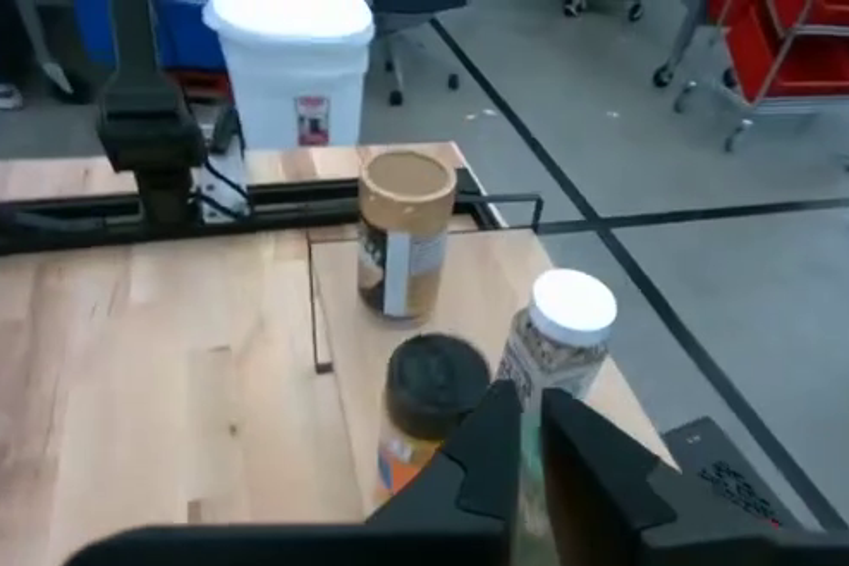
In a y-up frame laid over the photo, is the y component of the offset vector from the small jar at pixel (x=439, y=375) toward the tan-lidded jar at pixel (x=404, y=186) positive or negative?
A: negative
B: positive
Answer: B
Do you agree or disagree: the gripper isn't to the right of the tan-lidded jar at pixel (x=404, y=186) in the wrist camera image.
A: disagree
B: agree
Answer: A
